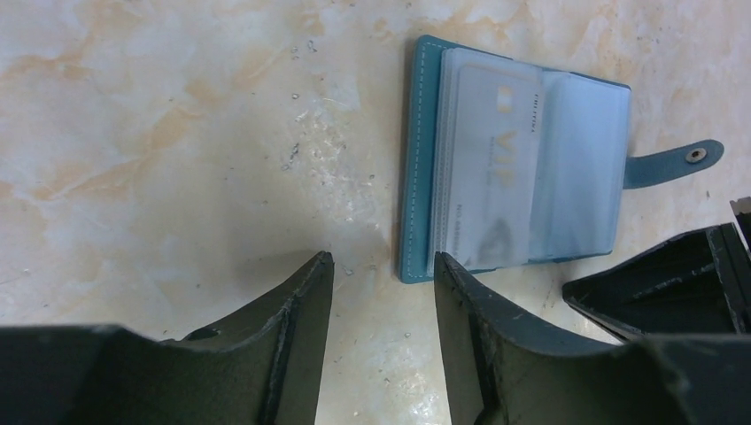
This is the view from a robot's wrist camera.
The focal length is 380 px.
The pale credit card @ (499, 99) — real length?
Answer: ~3.5 in
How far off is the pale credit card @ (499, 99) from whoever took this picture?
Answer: ~6.7 in
